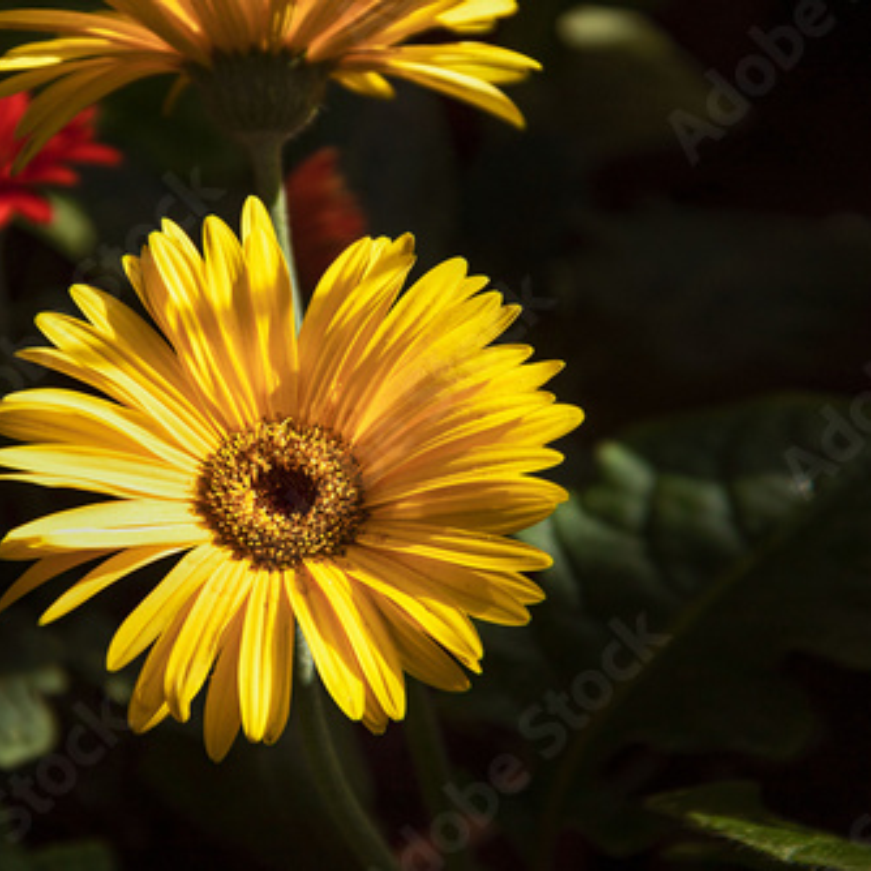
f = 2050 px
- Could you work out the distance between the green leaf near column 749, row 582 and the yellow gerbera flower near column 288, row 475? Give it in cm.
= 12.1
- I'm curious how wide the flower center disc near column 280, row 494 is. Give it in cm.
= 2.7
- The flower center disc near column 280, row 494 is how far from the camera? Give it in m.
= 0.336
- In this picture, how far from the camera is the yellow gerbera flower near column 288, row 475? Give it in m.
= 0.337
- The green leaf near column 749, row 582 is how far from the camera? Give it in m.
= 0.417
